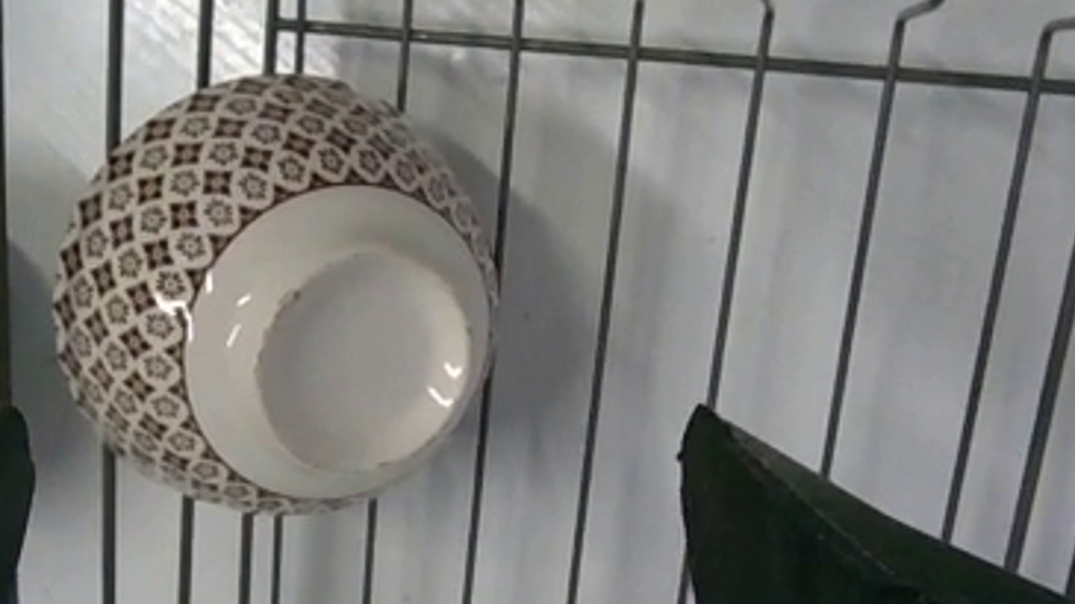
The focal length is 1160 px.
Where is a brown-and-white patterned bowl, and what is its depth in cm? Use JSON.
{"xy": [272, 272], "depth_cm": 23.9}
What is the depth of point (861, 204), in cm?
29.1
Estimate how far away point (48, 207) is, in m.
0.38
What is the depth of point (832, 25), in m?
0.29
